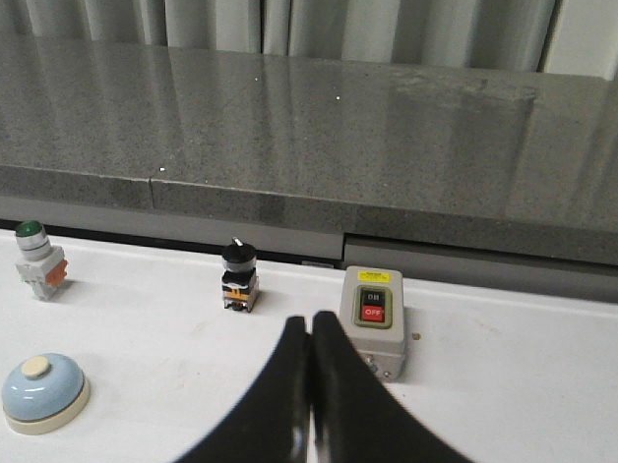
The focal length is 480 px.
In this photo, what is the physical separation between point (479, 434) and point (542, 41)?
2.959 feet

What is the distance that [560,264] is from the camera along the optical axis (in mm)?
524

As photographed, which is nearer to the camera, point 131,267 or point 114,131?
point 131,267

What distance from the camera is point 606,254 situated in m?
0.494

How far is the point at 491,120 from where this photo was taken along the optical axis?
2.467 feet

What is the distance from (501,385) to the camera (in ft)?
1.431

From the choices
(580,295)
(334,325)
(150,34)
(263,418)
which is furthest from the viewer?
(150,34)

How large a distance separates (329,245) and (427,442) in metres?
0.500

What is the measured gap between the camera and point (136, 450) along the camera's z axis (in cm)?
37.3

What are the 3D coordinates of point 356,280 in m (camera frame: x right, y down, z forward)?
(0.047, 0.048, 0.474)

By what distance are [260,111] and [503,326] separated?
0.472 meters

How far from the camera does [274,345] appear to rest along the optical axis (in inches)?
18.44

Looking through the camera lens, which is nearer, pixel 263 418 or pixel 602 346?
pixel 263 418

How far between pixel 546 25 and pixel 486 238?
714mm

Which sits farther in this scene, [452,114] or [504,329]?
[452,114]

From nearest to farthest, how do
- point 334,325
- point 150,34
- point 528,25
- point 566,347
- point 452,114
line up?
point 334,325 < point 566,347 < point 452,114 < point 528,25 < point 150,34

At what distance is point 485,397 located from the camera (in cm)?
42.4

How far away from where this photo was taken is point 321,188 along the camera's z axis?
54.2 centimetres

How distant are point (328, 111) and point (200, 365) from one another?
468 mm

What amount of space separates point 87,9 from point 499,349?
1.145 m

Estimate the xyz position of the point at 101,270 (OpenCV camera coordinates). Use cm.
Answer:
(-23.6, 4.5, 55.6)

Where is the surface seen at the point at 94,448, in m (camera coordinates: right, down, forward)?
(-0.161, 0.164, 0.372)

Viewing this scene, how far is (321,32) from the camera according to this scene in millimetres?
1079
